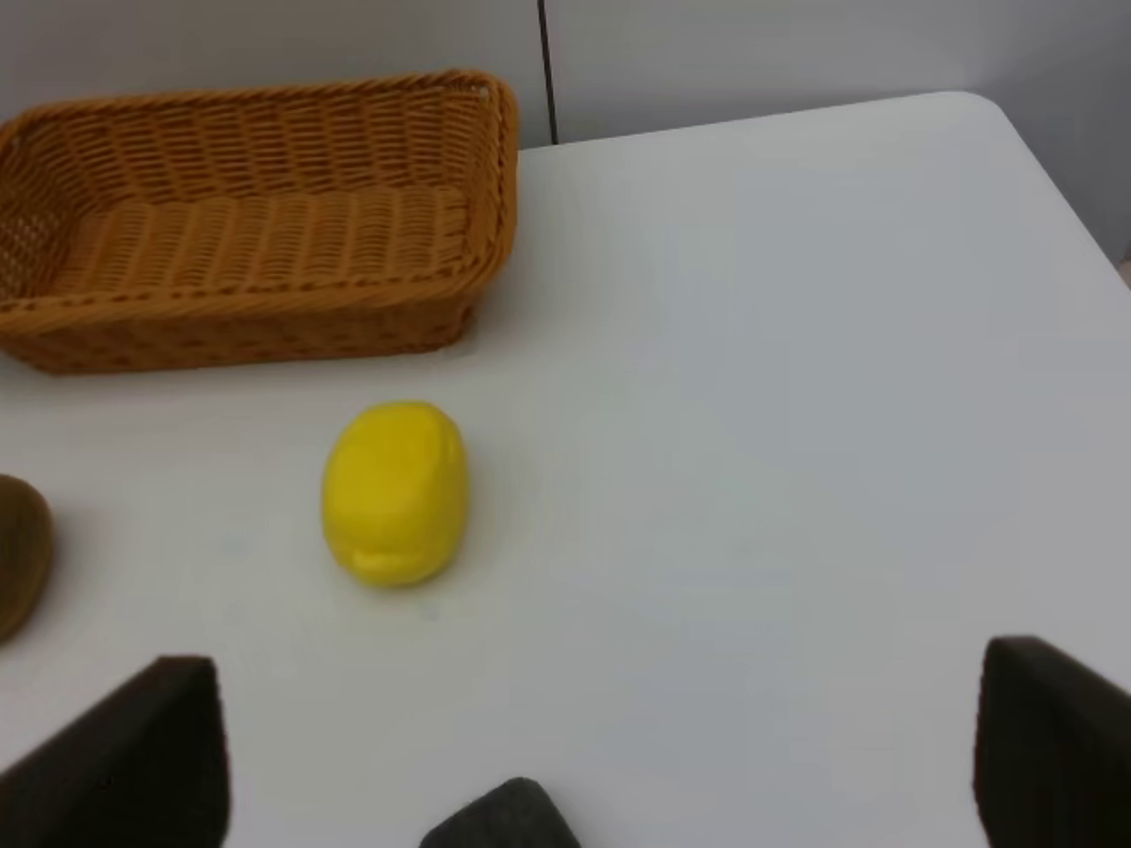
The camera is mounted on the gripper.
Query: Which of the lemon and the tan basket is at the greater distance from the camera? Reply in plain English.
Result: Farther: the tan basket
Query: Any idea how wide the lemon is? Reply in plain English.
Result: I'd put it at 6.0 cm.
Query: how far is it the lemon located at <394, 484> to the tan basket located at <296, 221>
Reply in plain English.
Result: It's about 27.9 cm.
